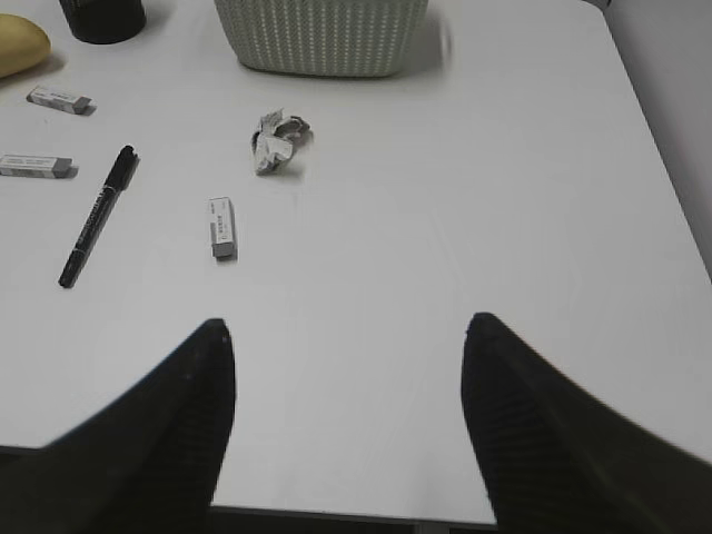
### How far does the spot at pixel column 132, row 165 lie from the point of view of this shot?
The camera is 18.1 inches from the spot at pixel column 132, row 165.

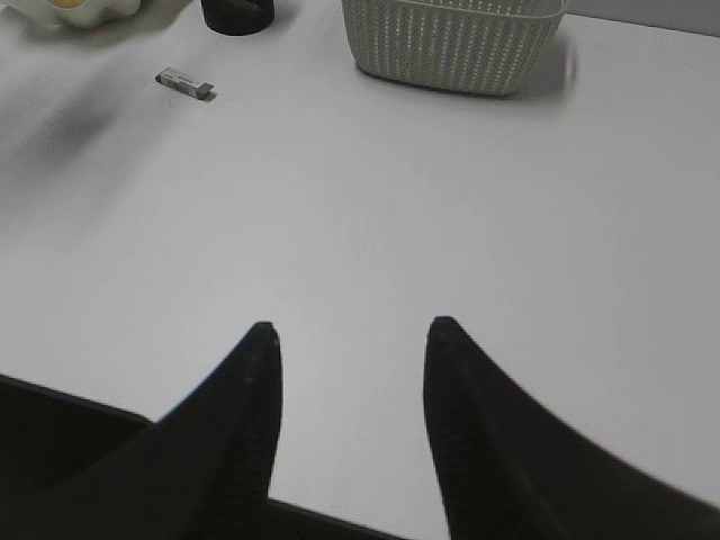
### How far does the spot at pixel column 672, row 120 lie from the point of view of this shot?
The camera is 20.0 inches from the spot at pixel column 672, row 120.

